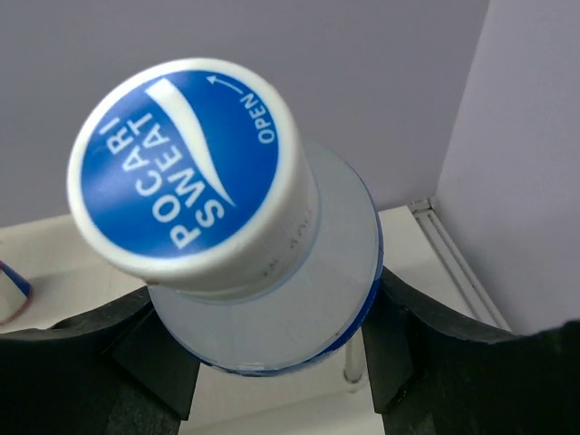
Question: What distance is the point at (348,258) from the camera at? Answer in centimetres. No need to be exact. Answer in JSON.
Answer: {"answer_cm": 9}

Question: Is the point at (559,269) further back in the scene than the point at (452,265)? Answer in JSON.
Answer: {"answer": false}

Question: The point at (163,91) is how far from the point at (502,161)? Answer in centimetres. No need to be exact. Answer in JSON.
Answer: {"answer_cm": 65}

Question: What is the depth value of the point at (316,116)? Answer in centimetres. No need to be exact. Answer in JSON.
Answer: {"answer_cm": 61}

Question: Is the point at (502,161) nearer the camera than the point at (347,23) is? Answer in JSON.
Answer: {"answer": false}

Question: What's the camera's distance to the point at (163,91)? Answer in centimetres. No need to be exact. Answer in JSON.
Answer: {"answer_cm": 6}

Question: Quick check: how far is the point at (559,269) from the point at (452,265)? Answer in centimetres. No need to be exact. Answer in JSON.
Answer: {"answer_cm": 22}

